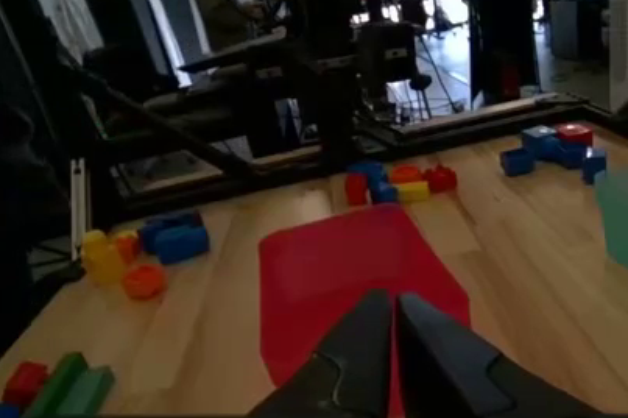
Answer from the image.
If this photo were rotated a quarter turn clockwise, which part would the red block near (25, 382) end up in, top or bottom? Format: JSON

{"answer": "top"}

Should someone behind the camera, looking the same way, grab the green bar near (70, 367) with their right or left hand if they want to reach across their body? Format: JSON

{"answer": "right"}

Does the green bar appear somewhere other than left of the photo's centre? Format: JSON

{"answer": "no"}

